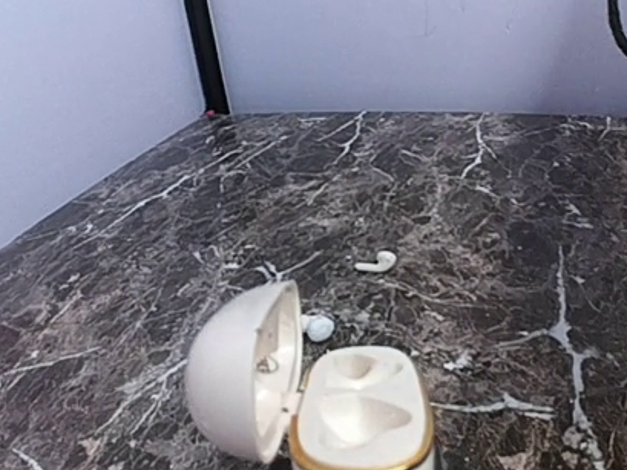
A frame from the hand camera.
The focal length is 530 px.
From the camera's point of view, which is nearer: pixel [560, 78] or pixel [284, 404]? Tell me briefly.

Pixel [560, 78] and pixel [284, 404] differ in depth, and the closer of them is pixel [284, 404].

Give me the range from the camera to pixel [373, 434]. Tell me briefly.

In camera coordinates, pixel [373, 434] has a depth of 7.7 centimeters.

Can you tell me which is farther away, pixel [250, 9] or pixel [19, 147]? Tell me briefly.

Of the pair pixel [250, 9] and pixel [19, 147], the one farther out is pixel [250, 9].

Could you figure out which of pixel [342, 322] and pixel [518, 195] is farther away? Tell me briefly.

Between pixel [342, 322] and pixel [518, 195], the more distant from the lens is pixel [518, 195].

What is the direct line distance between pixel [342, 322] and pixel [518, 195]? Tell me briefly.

The distance of pixel [342, 322] from pixel [518, 195] is about 22.2 centimeters.

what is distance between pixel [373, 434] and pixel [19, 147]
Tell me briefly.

Pixel [373, 434] and pixel [19, 147] sit about 66.4 centimeters from each other.

